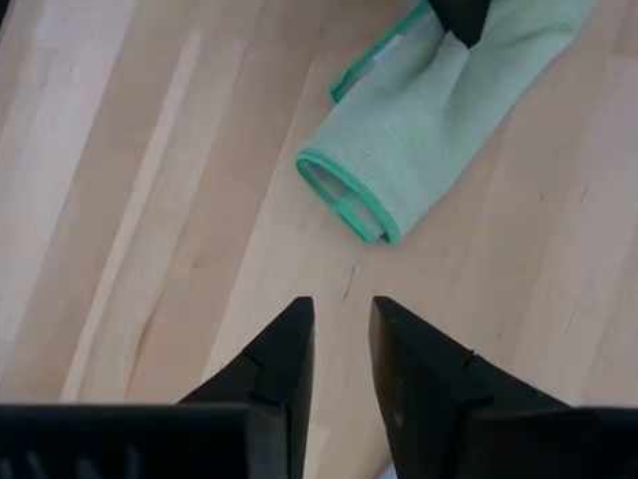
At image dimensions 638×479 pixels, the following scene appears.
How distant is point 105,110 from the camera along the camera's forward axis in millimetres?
319

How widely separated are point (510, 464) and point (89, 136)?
34.6 cm

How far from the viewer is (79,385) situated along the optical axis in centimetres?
30.6

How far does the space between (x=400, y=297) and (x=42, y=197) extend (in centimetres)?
26.9

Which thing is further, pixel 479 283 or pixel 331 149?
pixel 479 283

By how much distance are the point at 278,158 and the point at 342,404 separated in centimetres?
17.3

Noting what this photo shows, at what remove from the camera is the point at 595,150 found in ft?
0.971

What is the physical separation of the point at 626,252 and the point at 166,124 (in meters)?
0.323

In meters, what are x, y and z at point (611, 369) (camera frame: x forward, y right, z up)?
(0.286, 0.187, -0.083)

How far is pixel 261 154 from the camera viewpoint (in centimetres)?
30.9

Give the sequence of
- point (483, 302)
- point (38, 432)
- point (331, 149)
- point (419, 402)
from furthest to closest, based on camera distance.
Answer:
1. point (483, 302)
2. point (331, 149)
3. point (419, 402)
4. point (38, 432)

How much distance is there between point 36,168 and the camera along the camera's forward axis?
31.9cm

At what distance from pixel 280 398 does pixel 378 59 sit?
27.6 cm

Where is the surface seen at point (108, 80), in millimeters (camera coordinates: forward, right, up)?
(320, -157, 118)

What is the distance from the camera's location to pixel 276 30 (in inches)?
12.38

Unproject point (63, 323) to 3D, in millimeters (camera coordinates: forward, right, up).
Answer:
(309, -185, -61)

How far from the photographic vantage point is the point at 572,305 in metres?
0.290

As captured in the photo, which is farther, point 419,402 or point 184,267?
point 184,267

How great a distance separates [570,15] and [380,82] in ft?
0.460

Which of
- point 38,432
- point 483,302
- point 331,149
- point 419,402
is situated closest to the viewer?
point 38,432

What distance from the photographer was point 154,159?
313 millimetres

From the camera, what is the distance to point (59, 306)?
31.0cm

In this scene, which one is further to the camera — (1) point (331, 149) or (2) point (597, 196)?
(2) point (597, 196)
